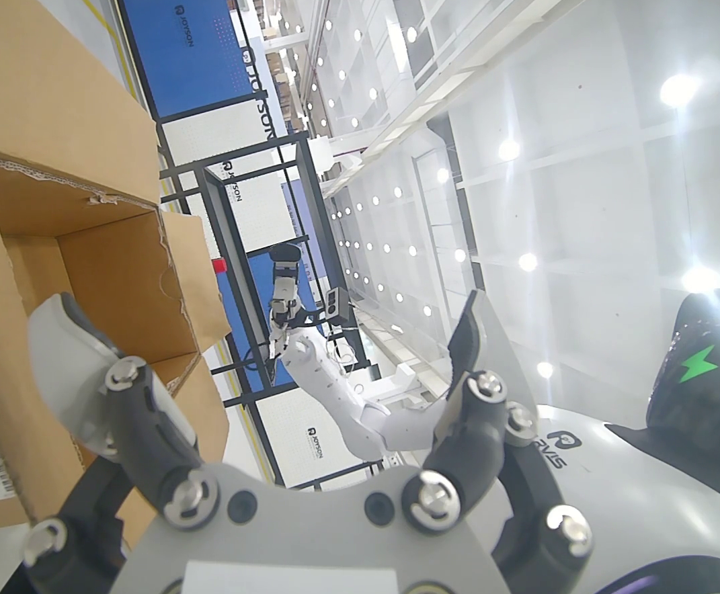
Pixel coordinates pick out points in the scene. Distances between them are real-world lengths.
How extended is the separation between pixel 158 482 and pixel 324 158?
6.433 meters

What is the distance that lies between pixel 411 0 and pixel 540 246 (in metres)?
3.623

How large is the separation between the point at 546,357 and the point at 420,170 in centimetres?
344.3

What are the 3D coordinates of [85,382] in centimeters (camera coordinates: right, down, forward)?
(-6.9, 2.2, 7.1)

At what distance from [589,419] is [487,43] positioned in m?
4.335

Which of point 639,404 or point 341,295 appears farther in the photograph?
point 639,404

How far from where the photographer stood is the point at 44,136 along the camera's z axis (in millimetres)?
189

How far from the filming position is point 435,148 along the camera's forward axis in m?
5.163

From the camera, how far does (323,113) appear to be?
6.157 m

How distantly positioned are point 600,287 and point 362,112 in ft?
14.923

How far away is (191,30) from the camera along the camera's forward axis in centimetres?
251.8

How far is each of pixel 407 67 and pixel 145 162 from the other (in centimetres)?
523.1

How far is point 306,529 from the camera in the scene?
5.7 cm

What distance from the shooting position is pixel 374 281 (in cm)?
735.4

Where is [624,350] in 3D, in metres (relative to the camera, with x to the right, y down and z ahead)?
(2.957, 0.596, 3.909)

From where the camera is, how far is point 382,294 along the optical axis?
7.357 metres

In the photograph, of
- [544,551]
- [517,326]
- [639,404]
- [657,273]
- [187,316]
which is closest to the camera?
[544,551]

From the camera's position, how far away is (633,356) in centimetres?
383.9

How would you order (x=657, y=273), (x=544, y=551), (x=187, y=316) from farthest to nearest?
(x=657, y=273), (x=187, y=316), (x=544, y=551)

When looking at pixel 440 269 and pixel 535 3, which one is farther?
pixel 440 269

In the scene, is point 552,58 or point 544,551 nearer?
point 544,551

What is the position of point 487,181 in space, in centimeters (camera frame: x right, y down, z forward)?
(177.9, -161.2, 465.3)

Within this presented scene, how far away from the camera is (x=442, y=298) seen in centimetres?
607.8
